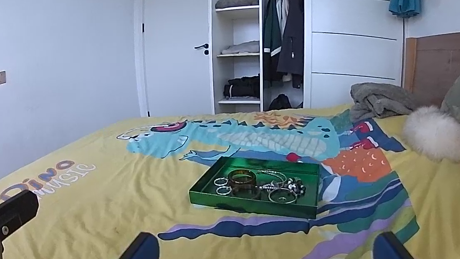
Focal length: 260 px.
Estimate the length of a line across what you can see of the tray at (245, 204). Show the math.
True size: about 31.8 cm
Opposite edges: (197, 180), (319, 192)
Apparent size = sqrt((319 - 197)^2 + (192 - 180)^2) = 123 px
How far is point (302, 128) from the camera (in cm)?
114.7
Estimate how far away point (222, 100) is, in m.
2.088
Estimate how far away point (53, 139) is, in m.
1.540
